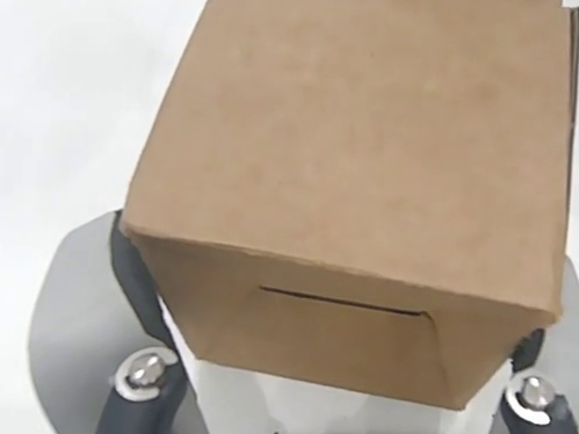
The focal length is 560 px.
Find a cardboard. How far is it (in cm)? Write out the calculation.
Position in the image: (352, 187)
Edges: (155, 125), (567, 198)
Apparent size = sqrt((567 - 155)^2 + (198 - 125)^2) = 418 px
Actual size: about 7.6 cm
Distance from the camera = focal length * actual size / apparent size = 560 * 7.6 / 418 = 10.2 cm
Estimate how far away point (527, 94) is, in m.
0.109
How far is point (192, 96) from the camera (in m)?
0.105
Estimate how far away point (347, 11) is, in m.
0.118
